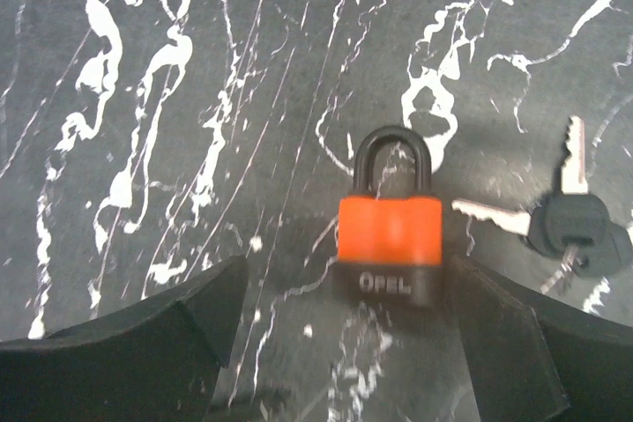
If the robot clears objects from right to left in the image, which does it pick first, the orange padlock seen at <389, 237> or the keys seen at <578, 219>? Answer: The keys
Would it be false to say the keys seen at <578, 219> is to the right of the orange padlock seen at <389, 237> from the camera's view? Answer: No
